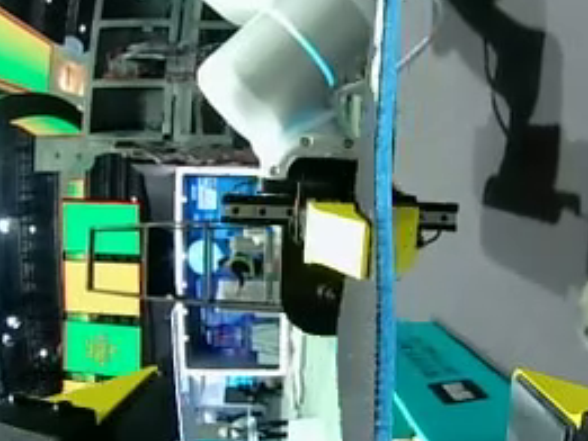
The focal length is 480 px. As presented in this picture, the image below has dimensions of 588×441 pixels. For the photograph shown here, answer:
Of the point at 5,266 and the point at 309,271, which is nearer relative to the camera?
the point at 309,271

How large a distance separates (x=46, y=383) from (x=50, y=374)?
17.9 cm

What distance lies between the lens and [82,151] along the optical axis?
7115 mm

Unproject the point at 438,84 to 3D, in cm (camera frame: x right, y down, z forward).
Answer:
(23.1, -22.3, 73.0)

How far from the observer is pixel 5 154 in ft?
19.099

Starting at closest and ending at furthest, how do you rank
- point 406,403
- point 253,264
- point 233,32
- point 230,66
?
1. point 230,66
2. point 406,403
3. point 233,32
4. point 253,264

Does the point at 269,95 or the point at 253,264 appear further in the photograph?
the point at 253,264

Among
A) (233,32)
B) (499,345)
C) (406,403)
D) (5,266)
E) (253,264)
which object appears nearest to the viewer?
(406,403)

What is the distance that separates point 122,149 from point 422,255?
6.062 feet

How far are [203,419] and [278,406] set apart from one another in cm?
113.5

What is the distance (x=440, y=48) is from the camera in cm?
71.7

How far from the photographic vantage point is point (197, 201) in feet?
24.103

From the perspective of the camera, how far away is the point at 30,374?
6.623 m

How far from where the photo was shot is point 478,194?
1.931 feet

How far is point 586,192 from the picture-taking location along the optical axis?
0.368 meters

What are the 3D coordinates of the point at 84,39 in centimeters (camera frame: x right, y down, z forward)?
(-324.0, -267.0, 636.2)

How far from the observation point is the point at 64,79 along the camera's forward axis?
6.444 metres

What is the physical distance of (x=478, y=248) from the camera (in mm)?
586

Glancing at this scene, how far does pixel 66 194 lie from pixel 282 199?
7815 millimetres

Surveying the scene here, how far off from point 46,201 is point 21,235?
77.7 centimetres

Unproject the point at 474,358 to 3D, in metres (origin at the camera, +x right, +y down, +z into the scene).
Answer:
(0.227, 0.180, 0.563)

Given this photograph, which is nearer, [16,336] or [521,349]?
[521,349]

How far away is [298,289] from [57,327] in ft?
26.754
